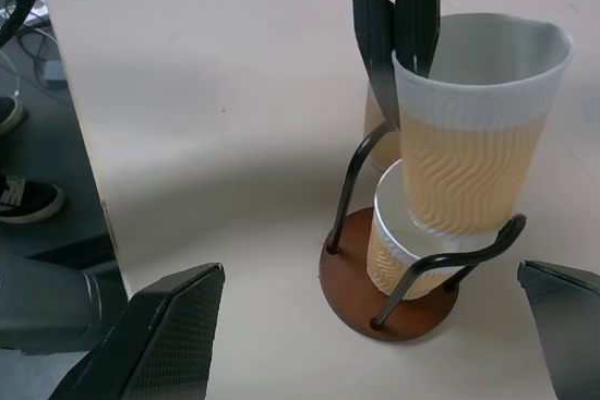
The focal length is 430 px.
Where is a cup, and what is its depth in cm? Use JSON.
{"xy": [474, 117], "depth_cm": 15.7}
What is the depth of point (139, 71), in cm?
38.6
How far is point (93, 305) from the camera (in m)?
0.476
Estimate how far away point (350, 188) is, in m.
0.244
